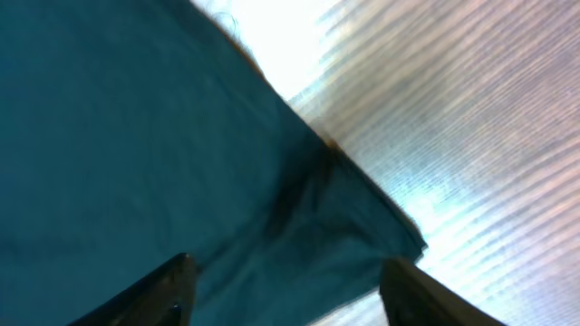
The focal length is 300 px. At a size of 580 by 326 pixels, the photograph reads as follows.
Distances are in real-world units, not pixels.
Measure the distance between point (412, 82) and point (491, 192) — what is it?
9.4cm

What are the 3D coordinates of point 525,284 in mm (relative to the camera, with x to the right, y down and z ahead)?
(177, 92, 217)

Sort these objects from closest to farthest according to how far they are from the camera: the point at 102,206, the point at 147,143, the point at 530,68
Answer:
the point at 530,68 < the point at 147,143 < the point at 102,206

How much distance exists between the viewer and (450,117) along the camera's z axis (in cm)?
18.4

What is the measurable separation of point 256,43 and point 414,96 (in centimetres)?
10.4

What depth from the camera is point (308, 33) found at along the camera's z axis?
17.7 cm

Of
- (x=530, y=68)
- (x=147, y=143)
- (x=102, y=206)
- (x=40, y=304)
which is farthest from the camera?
(x=40, y=304)

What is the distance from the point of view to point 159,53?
0.623ft

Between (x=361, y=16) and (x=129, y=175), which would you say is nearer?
(x=361, y=16)

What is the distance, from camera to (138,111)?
0.20 m

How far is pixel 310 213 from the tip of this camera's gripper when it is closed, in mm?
119

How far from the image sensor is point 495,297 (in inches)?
8.78

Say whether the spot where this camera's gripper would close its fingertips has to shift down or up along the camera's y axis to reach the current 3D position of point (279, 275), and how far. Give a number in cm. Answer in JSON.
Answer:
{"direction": "down", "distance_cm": 5.6}

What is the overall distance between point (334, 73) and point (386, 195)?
91 mm

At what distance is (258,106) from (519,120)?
0.538 ft

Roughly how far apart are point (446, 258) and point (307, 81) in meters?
0.16

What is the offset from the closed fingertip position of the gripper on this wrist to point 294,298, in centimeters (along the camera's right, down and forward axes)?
(0.6, 7.6, 14.4)

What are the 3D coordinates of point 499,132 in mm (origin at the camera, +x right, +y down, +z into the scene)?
(134, -19, 184)

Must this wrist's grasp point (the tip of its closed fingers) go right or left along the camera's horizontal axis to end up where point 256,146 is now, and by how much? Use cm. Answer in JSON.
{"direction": "left", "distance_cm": 2.1}

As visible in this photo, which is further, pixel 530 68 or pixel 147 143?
pixel 147 143

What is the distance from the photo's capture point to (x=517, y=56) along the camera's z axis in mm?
170

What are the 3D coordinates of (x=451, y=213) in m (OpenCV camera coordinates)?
(0.115, 0.036, 0.205)

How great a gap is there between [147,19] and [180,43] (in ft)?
0.08

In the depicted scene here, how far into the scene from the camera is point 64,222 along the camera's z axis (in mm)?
243

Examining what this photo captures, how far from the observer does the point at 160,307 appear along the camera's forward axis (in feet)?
0.23

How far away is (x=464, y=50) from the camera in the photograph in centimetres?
17.1

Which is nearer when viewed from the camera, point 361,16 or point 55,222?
point 361,16
